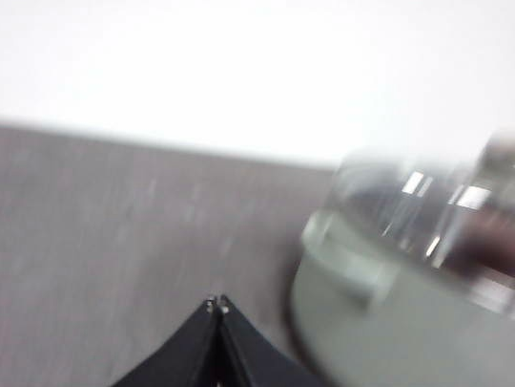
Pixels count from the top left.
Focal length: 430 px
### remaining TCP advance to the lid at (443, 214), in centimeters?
27.9

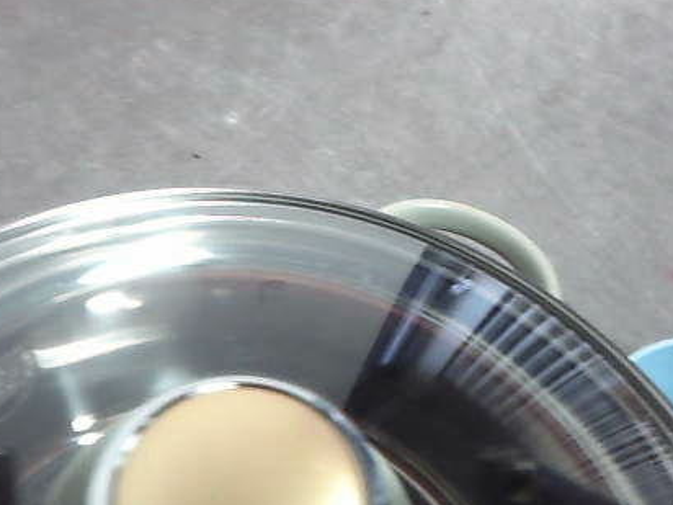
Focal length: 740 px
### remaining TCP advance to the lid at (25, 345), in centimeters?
7.1

